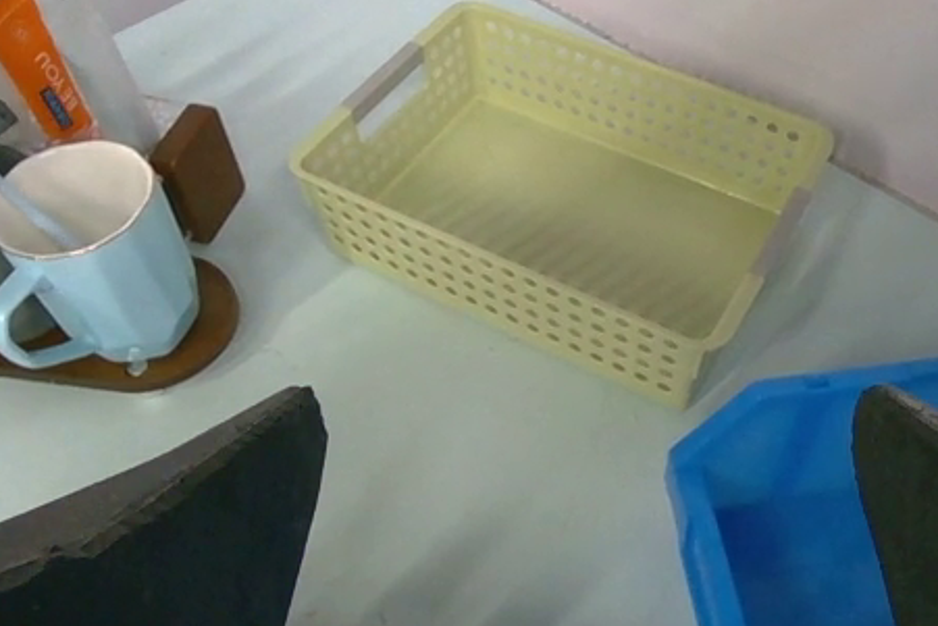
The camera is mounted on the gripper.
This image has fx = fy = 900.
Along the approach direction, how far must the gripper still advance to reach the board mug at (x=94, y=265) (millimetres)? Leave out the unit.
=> 210
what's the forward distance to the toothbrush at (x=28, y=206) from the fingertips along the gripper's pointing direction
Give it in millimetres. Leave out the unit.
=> 234
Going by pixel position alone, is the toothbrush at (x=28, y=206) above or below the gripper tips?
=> above
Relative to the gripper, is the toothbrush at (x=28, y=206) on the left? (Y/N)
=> Y
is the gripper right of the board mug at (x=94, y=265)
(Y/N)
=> Y
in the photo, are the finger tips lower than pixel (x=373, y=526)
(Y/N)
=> N
